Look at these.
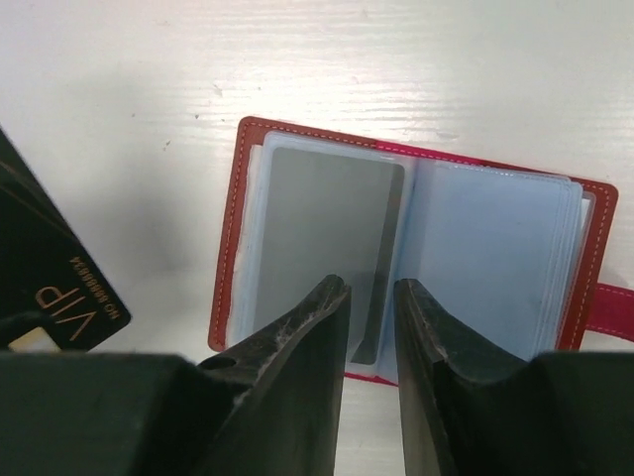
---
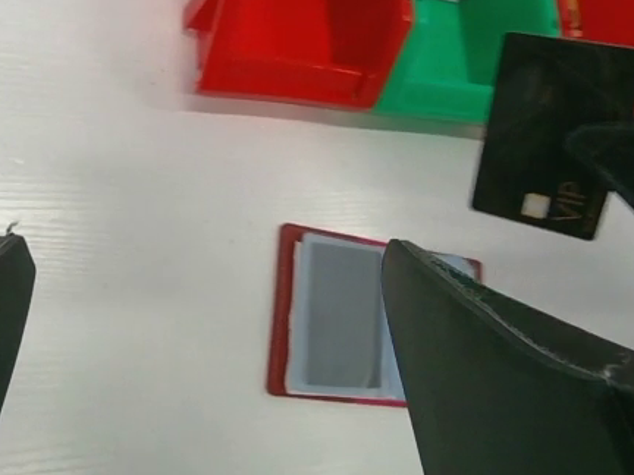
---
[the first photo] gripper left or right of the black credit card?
right
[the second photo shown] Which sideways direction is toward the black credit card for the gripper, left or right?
right
